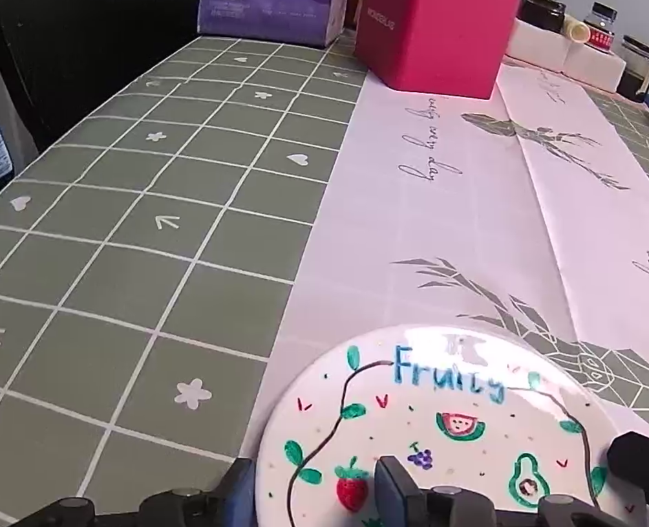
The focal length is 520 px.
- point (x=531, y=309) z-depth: 247 millimetres
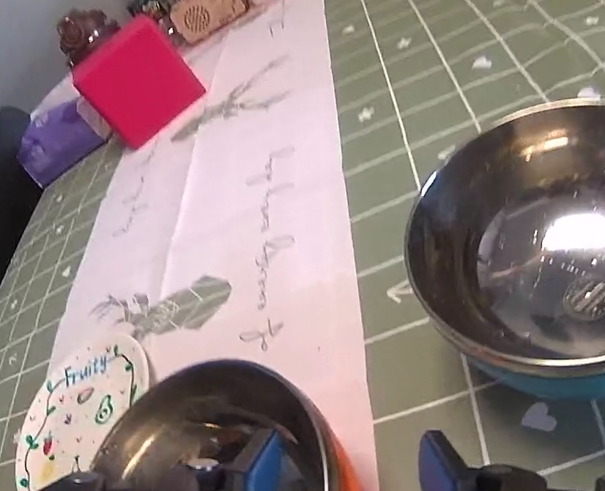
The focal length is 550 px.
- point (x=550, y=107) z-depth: 213 millimetres
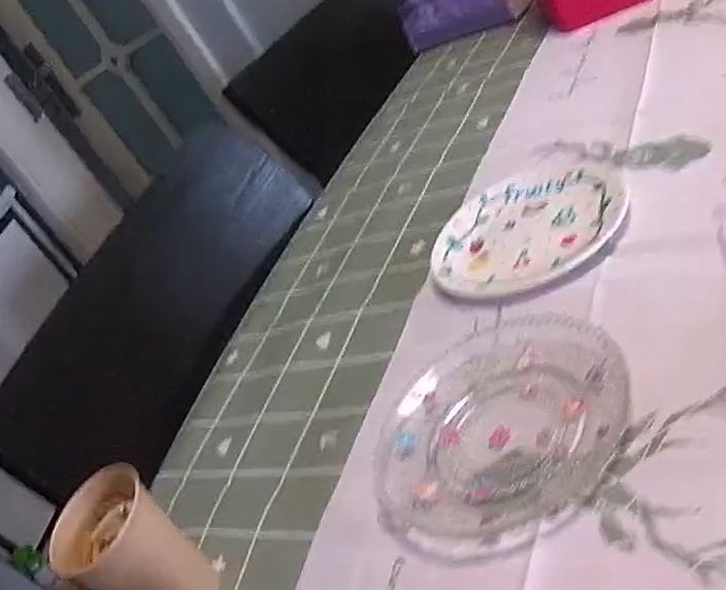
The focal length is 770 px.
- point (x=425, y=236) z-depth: 615 millimetres
